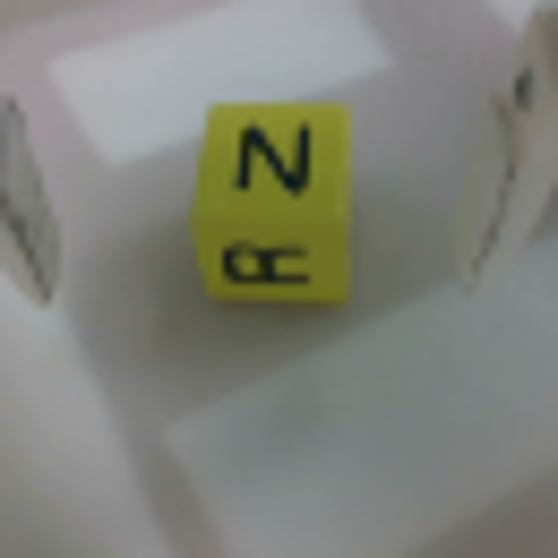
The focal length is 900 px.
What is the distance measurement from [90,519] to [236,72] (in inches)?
5.53

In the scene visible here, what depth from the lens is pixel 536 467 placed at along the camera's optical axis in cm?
19.5

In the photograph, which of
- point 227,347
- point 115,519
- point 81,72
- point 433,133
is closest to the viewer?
point 115,519

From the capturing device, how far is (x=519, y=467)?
0.639ft

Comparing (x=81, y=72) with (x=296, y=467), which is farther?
(x=81, y=72)

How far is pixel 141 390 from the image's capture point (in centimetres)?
21.1

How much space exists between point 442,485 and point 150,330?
0.08 m

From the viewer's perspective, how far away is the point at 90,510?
7.67 inches

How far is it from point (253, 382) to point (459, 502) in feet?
0.17

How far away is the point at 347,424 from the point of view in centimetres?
20.3

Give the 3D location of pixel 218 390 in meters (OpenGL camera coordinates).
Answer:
(-0.014, -0.026, -0.210)

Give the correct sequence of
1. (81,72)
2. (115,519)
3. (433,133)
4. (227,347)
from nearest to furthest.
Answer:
(115,519)
(227,347)
(433,133)
(81,72)

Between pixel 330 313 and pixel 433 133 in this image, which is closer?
pixel 330 313

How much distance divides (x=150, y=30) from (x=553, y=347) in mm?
159

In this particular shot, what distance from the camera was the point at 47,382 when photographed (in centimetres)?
21.4

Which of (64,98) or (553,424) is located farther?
(64,98)

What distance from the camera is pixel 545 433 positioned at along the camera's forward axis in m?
0.20

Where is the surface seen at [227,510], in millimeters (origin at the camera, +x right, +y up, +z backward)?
(-11, -49, -193)

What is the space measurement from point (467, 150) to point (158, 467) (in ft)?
0.40

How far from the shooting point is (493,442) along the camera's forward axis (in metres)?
0.20

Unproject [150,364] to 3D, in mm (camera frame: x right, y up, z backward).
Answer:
(-31, -20, -215)

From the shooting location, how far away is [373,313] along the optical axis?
0.22 metres

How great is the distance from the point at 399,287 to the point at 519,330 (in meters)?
0.03
